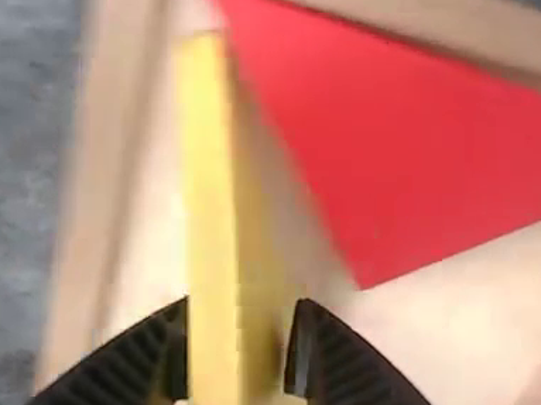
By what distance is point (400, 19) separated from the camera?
4.60 inches

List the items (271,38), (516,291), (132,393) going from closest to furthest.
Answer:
(132,393) < (271,38) < (516,291)

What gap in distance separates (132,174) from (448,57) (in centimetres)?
6.6

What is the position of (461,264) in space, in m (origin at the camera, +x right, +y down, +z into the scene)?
(0.042, 0.014, 0.146)

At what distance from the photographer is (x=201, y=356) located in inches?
4.32

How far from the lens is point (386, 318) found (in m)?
0.152

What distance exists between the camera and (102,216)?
0.135 meters

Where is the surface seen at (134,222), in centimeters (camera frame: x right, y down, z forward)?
(-3.0, 0.4, 14.0)

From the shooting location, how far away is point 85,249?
5.44 inches

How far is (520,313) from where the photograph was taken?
150 millimetres

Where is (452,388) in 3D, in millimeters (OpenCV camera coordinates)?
(45, 46, 161)

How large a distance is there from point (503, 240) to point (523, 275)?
0.010 meters

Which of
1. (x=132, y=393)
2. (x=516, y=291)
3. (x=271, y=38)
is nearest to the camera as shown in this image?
(x=132, y=393)

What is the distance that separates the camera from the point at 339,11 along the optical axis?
0.116 m

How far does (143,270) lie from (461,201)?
0.070 metres

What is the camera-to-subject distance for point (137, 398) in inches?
3.74

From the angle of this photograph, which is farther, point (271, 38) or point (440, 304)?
point (440, 304)

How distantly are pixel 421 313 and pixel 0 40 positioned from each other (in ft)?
0.358

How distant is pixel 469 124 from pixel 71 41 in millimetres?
78

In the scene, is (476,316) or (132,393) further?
(476,316)

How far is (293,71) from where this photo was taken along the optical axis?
12.0 cm

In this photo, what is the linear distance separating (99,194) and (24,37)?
0.034 metres

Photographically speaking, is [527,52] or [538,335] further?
[538,335]
